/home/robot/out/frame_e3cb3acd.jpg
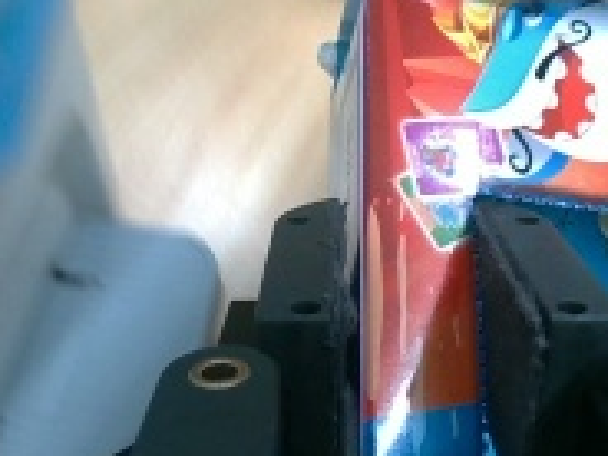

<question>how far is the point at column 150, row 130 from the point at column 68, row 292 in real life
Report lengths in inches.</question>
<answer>3.4 in</answer>
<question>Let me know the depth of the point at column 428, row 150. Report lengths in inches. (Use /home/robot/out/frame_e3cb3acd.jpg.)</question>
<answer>3.6 in</answer>
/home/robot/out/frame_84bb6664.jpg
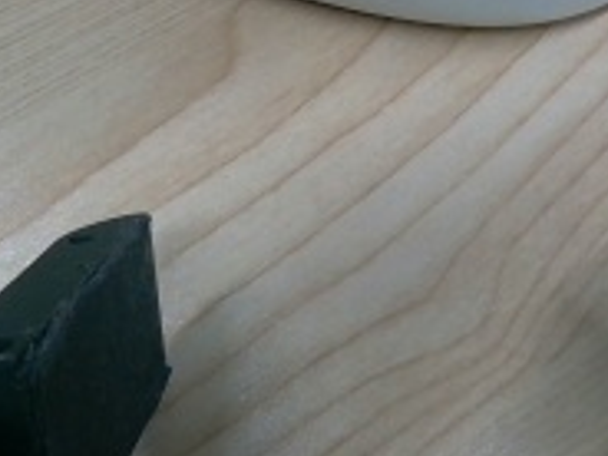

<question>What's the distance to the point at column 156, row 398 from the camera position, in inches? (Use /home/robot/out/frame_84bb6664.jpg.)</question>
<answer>4.0 in</answer>
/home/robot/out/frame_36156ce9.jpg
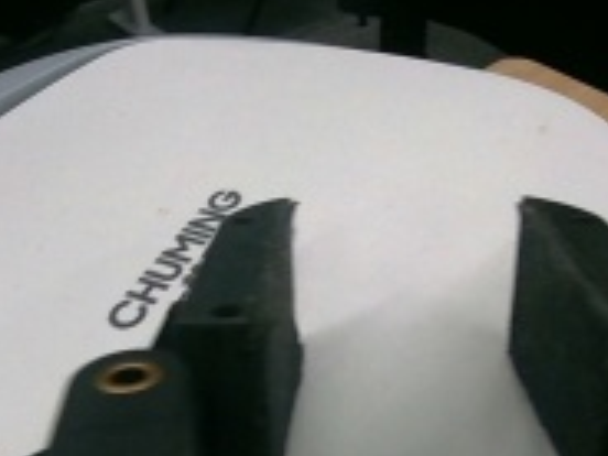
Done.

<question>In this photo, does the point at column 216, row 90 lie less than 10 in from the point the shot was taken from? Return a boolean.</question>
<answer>True</answer>
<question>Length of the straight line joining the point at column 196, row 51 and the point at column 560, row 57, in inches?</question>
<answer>55.3 in</answer>
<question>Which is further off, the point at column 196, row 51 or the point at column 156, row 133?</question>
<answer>The point at column 196, row 51</answer>
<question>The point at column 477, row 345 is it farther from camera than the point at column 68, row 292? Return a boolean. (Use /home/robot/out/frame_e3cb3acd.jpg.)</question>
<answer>False</answer>
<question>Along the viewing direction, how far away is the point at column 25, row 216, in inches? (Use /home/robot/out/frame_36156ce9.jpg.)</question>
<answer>5.8 in</answer>
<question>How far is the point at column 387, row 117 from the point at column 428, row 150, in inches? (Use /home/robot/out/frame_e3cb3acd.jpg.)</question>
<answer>0.3 in</answer>
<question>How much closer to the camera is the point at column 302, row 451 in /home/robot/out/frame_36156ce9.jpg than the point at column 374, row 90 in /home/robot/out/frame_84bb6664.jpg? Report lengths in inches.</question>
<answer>1.4 in</answer>
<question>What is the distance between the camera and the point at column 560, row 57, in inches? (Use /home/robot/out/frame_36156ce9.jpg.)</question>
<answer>57.1 in</answer>
